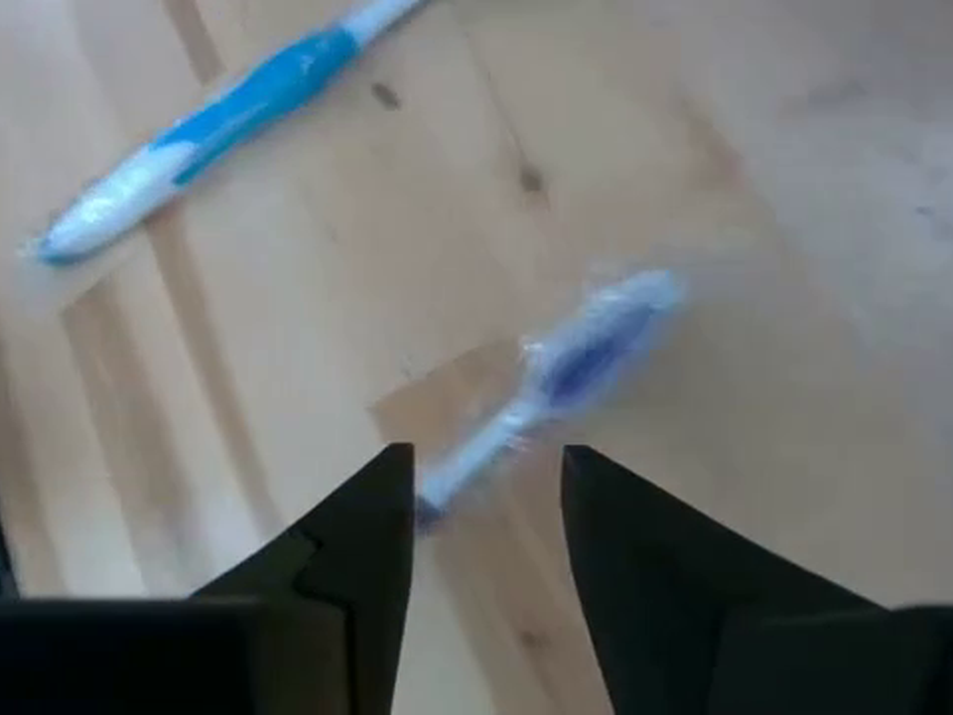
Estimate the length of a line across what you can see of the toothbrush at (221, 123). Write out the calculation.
Actual size ≈ 1.2 cm
Endpoints: (207, 104), (236, 144)
Apparent size = √((236 - 207)² + (144 - 104)²) = 49 px
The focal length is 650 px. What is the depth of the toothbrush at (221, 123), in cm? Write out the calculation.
Depth = focal length × actual size / apparent size = 650 × 1.2 / 49 = 15.9 cm
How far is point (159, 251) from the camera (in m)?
0.178
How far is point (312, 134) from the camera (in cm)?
15.5
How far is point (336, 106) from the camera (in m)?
0.153
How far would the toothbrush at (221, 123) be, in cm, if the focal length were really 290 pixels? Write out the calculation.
Depth = focal length × actual size / apparent size = 290 × 1.2 / 49 = 7.1 cm
